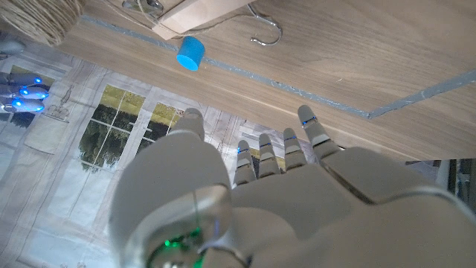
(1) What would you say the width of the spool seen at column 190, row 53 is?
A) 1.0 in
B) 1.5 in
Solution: B
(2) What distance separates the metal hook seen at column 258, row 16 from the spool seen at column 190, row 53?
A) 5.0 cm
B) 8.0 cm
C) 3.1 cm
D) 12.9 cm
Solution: D
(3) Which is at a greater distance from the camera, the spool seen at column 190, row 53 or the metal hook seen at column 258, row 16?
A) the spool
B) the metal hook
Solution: A
